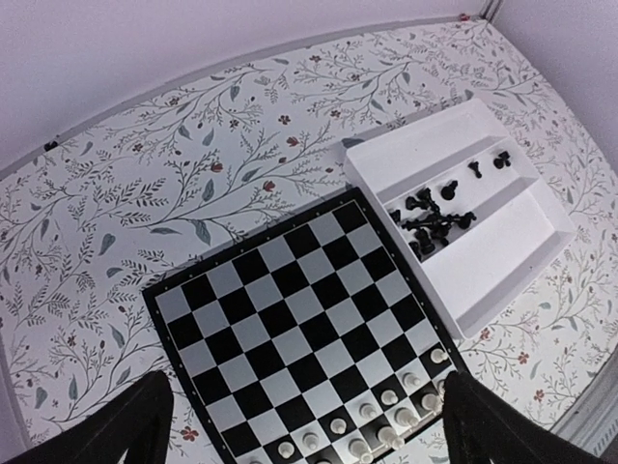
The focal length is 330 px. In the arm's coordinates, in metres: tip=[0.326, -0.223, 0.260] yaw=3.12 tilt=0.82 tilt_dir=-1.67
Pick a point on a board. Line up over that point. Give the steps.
Board: pixel (288, 331)
Where the gripper would land: (288, 363)
Error right in the picture ~ -0.001 m
Error up in the picture ~ 0.034 m
Picture right, in the arm's axes = (cos(yaw), sin(yaw)) = (cos(3.12), sin(3.12)) = (-1.000, 0.022)
Picture up, in the arm's axes = (-sin(yaw), cos(yaw)) = (-0.022, -1.000)
Move = error right * picture right + error up * picture up = -0.001 * (-1.000, 0.022) + 0.034 * (-0.022, -1.000) = (0.000, -0.034) m
Target = tip + move = (0.326, -0.223) + (0.000, -0.034) = (0.326, -0.257) m
Distance to move = sqrt(0.000**2 + (-0.034)**2) = 0.034 m
Lined up before the move (within 0.02 m)? 0.034 >= 0.02, so no
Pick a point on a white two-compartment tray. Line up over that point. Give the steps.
White two-compartment tray: pixel (470, 277)
Where the gripper would land: (288, 363)
Error right in the picture ~ 0.225 m
Error up in the picture ~ 0.092 m
Picture right, in the arm's axes = (cos(yaw), sin(yaw)) = (cos(3.12), sin(3.12)) = (-1.000, 0.022)
Picture up, in the arm's axes = (-sin(yaw), cos(yaw)) = (-0.022, -1.000)
Move = error right * picture right + error up * picture up = 0.225 * (-1.000, 0.022) + 0.092 * (-0.022, -1.000) = (-0.227, -0.087) m
Target = tip + move = (0.326, -0.223) + (-0.227, -0.087) = (0.099, -0.310) m
Distance to move = sqrt((-0.227)**2 + (-0.087)**2) = 0.243 m
Lined up before the move (within 0.02 m)? 0.243 >= 0.02, so no
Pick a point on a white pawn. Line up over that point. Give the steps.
White pawn: pixel (387, 435)
Where the gripper would land: (288, 363)
Error right in the picture ~ 0.100 m
Error up in the picture ~ -0.079 m
Picture right, in the arm's axes = (cos(yaw), sin(yaw)) = (cos(3.12), sin(3.12)) = (-1.000, 0.022)
Picture up, in the arm's axes = (-sin(yaw), cos(yaw)) = (-0.022, -1.000)
Move = error right * picture right + error up * picture up = 0.100 * (-1.000, 0.022) + (-0.079) * (-0.022, -1.000) = (-0.098, 0.081) m
Target = tip + move = (0.326, -0.223) + (-0.098, 0.081) = (0.228, -0.142) m
Distance to move = sqrt((-0.098)**2 + 0.081**2) = 0.127 m
Lined up before the move (within 0.02 m)? 0.127 >= 0.02, so no
